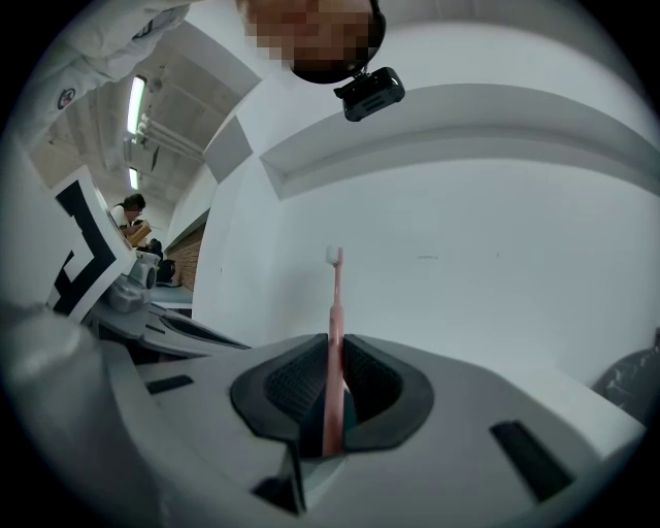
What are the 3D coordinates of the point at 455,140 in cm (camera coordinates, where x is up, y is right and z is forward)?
(36.2, 36.3, 32.8)

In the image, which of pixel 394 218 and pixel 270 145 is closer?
pixel 394 218

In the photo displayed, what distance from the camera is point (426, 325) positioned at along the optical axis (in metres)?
0.334

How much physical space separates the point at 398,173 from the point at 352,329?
480 mm

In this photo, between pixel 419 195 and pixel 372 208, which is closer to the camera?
pixel 419 195

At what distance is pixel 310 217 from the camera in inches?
21.74

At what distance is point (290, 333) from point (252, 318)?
15.7 cm

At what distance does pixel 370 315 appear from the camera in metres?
0.408

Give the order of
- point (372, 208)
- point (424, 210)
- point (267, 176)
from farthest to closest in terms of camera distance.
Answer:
point (267, 176)
point (372, 208)
point (424, 210)

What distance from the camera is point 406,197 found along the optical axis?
0.394 m

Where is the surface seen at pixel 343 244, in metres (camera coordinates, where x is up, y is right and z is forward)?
(0.048, 0.028, 0.473)

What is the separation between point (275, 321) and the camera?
0.575 meters

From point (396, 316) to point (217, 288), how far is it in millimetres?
578

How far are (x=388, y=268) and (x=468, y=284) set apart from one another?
8.01 inches

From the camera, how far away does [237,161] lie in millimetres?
569

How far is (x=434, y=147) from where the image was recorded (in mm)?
360

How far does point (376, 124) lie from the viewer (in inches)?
15.68

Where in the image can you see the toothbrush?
(335, 321)
